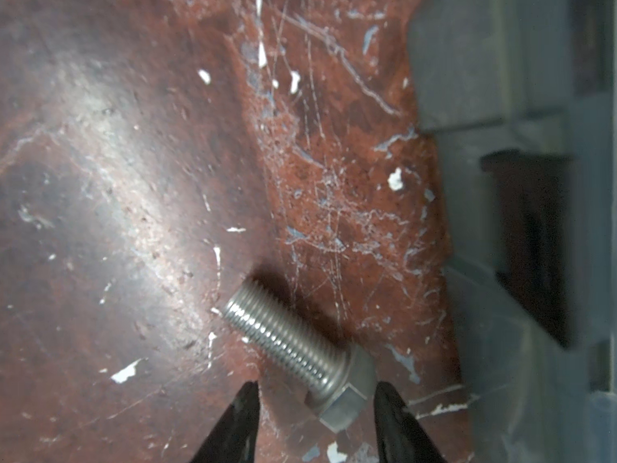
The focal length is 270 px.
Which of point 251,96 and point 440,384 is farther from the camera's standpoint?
point 440,384

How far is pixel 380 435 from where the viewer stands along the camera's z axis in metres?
0.084

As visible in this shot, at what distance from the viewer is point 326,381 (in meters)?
0.084

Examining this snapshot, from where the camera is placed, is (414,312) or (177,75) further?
(414,312)

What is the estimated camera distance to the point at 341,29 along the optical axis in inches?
3.17

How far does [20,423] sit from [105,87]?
116 millimetres

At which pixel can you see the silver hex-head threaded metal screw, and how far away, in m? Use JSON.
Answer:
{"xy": [292, 343], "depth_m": 0.084}

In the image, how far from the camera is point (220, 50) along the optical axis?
8.0 cm

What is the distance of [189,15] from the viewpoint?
0.077 meters

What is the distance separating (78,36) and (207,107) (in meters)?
0.036

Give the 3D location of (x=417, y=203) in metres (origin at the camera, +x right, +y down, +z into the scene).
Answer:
(0.037, -0.009, 0.092)

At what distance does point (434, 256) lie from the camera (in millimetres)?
97

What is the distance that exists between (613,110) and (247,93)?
11.2 centimetres

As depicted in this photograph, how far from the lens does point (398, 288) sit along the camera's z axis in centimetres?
9.8

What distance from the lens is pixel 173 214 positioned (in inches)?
3.47

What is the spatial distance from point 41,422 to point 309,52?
0.497 feet

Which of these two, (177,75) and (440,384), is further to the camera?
(440,384)

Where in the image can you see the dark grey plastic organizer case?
(525,288)

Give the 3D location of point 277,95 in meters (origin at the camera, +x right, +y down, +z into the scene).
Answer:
(-0.009, -0.038, 0.083)
